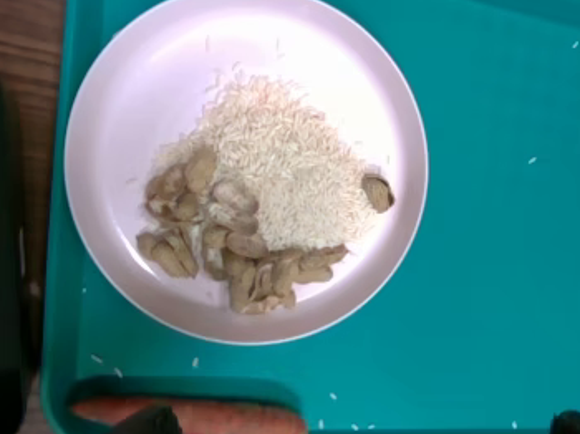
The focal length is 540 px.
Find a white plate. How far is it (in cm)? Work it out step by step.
Pixel: (252, 30)
Edges: (65, 163), (426, 163)
Size in the image = 426 − 65 = 361 px
True size ≈ 18.5 cm
Distance = focal length × true size / size in the image = 540 × 18.5 / 361 = 27.7 cm
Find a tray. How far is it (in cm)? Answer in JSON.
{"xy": [517, 328], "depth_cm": 36.4}
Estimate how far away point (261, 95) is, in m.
0.286
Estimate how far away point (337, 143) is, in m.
0.300
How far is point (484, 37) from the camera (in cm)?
32.3
